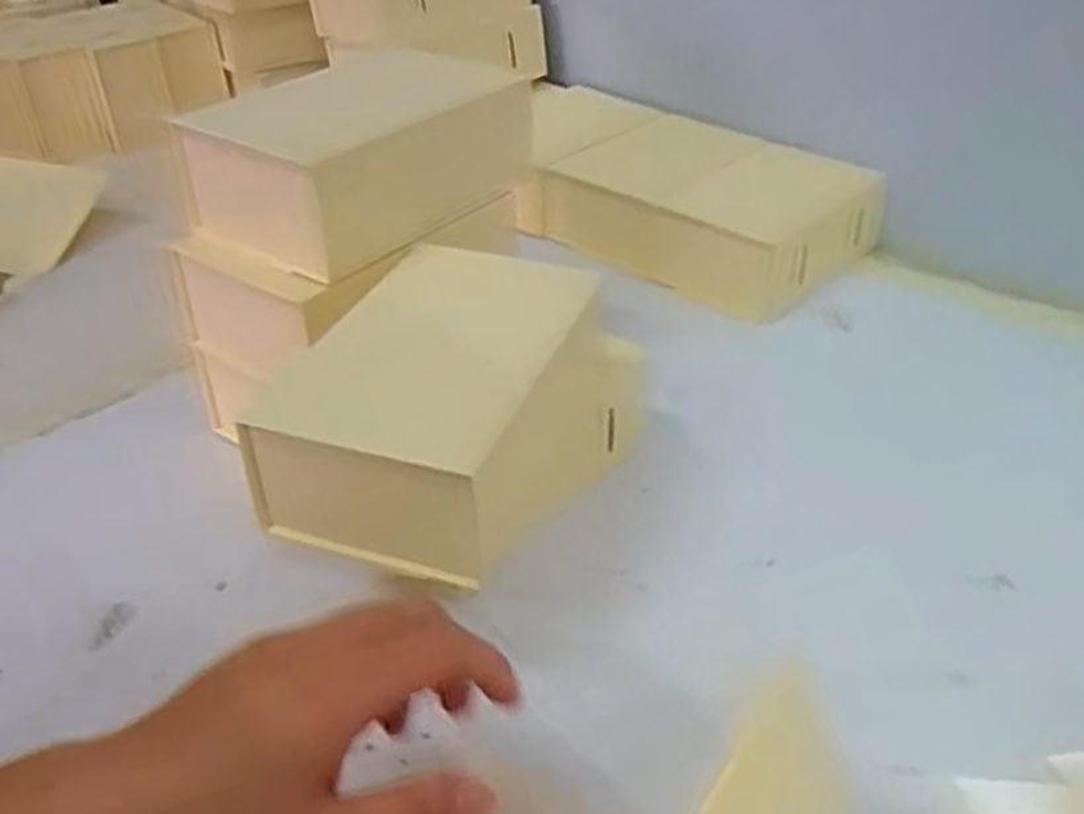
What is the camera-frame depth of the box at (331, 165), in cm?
50.3
